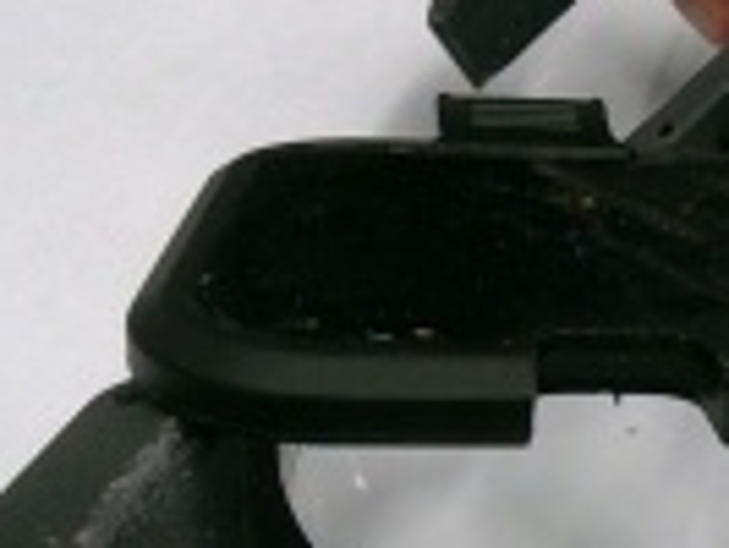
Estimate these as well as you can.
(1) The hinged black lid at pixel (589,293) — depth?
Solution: 9 cm
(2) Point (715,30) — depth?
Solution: 27 cm
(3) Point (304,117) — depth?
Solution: 32 cm
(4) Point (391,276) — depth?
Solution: 9 cm
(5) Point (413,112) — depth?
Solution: 32 cm
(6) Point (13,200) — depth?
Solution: 29 cm
